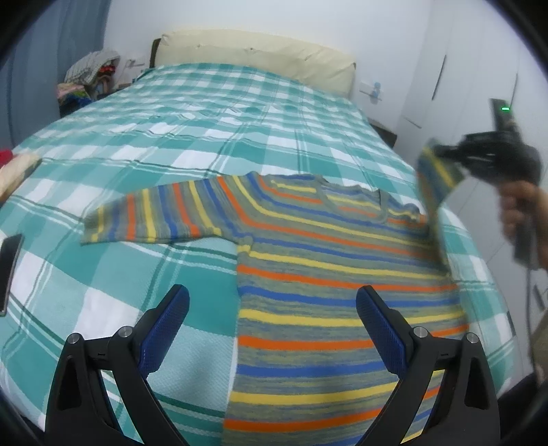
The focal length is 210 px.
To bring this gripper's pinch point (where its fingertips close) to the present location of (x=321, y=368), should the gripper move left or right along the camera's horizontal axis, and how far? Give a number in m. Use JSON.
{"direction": "right", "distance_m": 0.046}

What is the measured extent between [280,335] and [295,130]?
0.629 metres

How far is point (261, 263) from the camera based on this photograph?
0.237 m

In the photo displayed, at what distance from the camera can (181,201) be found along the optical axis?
291 mm

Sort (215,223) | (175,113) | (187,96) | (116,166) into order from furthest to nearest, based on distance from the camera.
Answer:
(187,96)
(175,113)
(116,166)
(215,223)

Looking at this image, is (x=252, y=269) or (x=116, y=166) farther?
(x=116, y=166)

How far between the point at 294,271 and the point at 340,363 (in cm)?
11.6

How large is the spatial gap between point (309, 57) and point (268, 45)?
12.54 inches

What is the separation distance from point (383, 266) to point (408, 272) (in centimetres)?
5.1

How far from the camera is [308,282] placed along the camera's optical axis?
229 mm

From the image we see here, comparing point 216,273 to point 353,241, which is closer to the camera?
point 216,273

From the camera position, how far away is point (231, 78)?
112.7 centimetres

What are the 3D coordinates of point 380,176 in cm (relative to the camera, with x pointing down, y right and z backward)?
(-13.5, 29.3, -49.8)

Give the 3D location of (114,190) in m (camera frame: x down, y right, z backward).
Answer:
(-0.060, -0.258, -0.275)

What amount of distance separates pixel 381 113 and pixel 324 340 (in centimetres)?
209.5

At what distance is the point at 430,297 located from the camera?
0.237m

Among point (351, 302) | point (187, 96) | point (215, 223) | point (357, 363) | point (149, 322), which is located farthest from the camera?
point (187, 96)

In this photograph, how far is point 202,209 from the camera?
0.949 feet

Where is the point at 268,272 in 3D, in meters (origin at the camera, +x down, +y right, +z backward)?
(0.051, -0.003, -0.228)

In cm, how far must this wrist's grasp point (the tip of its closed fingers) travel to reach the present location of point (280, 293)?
8.8

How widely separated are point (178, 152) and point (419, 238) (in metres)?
0.517

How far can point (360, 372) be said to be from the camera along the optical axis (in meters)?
0.155

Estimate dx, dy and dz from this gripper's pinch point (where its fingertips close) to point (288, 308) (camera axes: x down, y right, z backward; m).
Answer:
(0.047, 0.018, -0.068)

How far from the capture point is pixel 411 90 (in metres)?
1.338

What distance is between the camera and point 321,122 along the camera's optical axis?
0.866 meters

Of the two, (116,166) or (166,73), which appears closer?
(116,166)

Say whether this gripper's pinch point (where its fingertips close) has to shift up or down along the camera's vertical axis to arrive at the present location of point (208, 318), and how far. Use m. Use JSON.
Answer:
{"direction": "down", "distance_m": 0.053}
